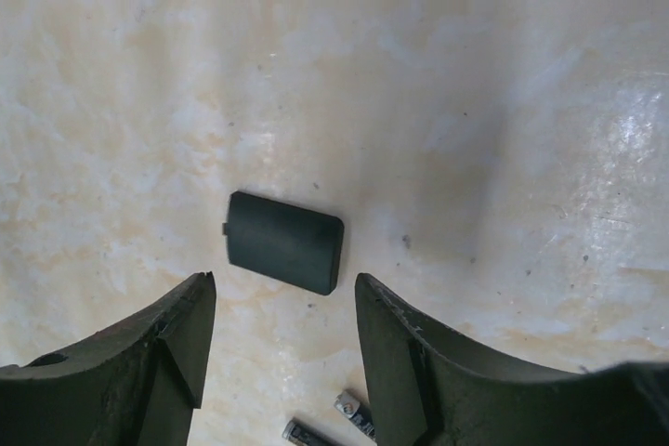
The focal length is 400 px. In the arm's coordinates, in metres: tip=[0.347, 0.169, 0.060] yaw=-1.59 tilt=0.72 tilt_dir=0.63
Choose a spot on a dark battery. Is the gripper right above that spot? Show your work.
Dark battery: pixel (282, 236)
Going straight down, the gripper lands at: (318, 252)
Gap right in the image ≈ -0.018 m
Gap up in the image ≈ 0.004 m
Image right, in the arm's axes = (cos(yaw), sin(yaw)) = (cos(-1.59), sin(-1.59)) = (-0.019, -1.000)
Image up, in the arm's axes = (-sin(yaw), cos(yaw)) = (1.000, -0.019)
Move = gap right * image right + gap up * image up = -0.018 * (-0.019, -1.000) + 0.004 * (1.000, -0.019) = (0.004, 0.018) m
New position = tip + move = (0.347, 0.169) + (0.004, 0.018) = (0.351, 0.187) m
Distance to move = sqrt(0.004^2 + 0.018^2) = 0.018 m
Lined up (within 0.02 m)? 0.018 < 0.02, so yes
